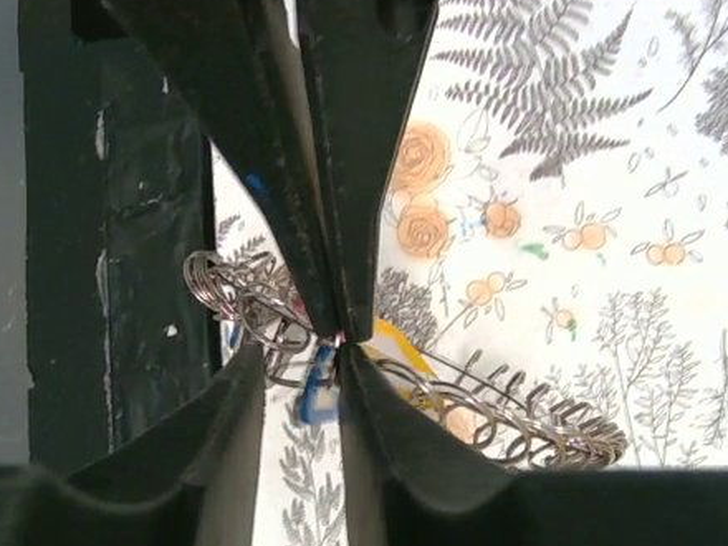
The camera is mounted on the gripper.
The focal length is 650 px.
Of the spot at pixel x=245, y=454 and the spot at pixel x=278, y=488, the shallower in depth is the spot at pixel x=245, y=454.
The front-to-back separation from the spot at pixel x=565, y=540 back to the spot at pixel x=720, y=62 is 293 mm.
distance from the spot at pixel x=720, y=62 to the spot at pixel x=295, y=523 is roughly 310 mm
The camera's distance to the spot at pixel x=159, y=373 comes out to 357 mm.
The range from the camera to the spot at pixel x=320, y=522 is 330 mm.
